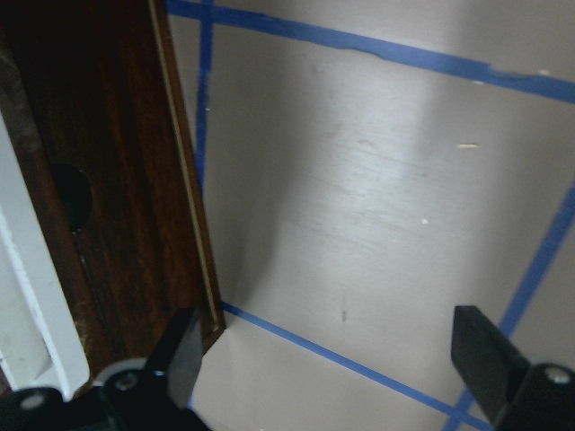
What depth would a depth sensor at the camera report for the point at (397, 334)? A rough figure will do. 31 cm
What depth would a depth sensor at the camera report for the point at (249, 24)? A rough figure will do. 26 cm
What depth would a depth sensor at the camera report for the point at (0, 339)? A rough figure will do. 19 cm
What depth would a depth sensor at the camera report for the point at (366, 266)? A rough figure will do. 30 cm
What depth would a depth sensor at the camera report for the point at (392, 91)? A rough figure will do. 24 cm
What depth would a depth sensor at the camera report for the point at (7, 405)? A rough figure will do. 9 cm
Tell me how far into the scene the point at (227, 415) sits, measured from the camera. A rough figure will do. 45 cm
